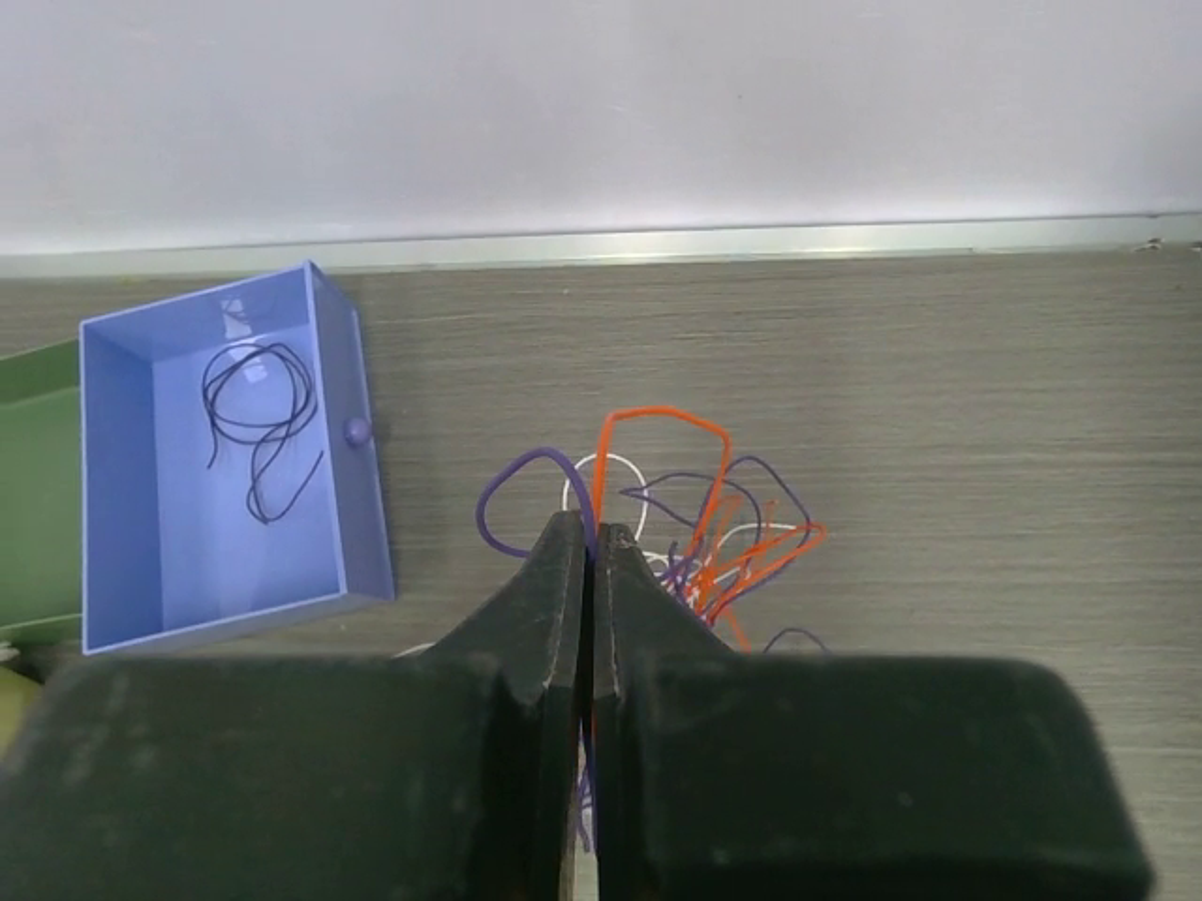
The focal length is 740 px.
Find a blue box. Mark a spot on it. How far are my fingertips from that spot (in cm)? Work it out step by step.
Where the fingertips would meet: pixel (590, 538), depth ~ 14.9 cm
Blue box: pixel (184, 571), depth ~ 50.8 cm
Forward = object depth - fingertip depth = 50.8 - 14.9 = 35.9 cm
Right of the fingertips ~ -28.9 cm
Down from the fingertips ~ 6.7 cm
Total distance = sqrt(forward**2 + right**2 + down**2) = sqrt(35.9**2 + (-28.9)**2 + 6.7**2) = 46.6 cm
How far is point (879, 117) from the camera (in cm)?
43.6
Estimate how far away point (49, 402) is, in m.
0.559
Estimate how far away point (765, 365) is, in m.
0.505
